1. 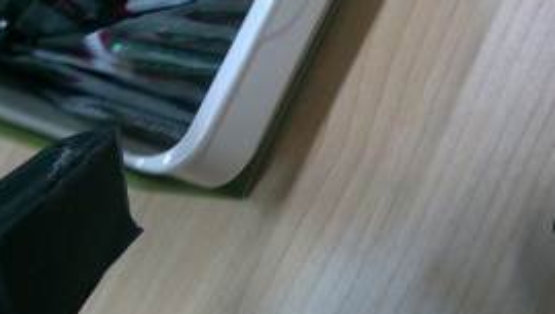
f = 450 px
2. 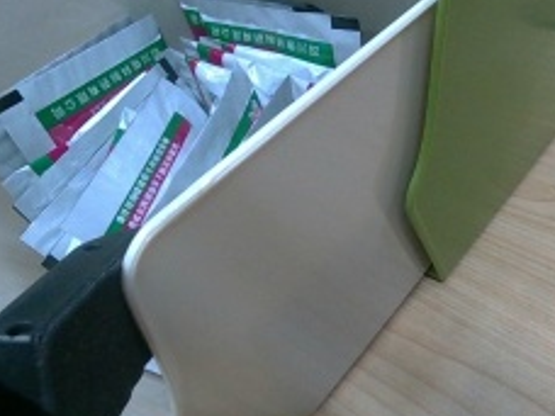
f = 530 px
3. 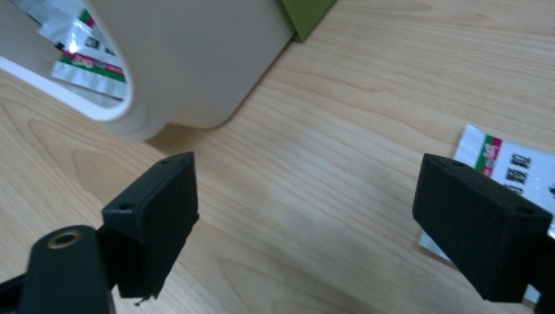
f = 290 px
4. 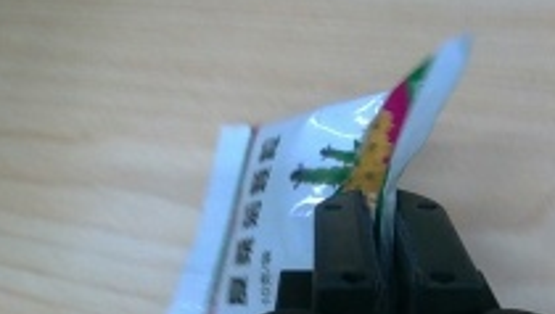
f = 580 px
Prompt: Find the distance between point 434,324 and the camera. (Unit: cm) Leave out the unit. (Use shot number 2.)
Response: 18.9

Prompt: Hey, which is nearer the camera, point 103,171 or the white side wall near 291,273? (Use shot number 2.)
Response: white side wall near 291,273

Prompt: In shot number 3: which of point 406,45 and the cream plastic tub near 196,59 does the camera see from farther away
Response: point 406,45

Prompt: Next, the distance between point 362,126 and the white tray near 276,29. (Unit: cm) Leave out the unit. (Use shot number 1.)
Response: 5.8

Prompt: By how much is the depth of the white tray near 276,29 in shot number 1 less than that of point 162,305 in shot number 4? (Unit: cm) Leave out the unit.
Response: 3.0

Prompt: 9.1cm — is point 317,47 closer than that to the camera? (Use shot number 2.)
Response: nope

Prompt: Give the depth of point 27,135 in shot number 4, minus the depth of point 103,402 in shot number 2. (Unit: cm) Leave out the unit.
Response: 10.6

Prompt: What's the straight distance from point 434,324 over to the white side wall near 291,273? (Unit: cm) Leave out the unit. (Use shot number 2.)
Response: 10.2

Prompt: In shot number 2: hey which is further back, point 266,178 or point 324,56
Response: point 324,56

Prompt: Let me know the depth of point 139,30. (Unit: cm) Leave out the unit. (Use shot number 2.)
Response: 20.8

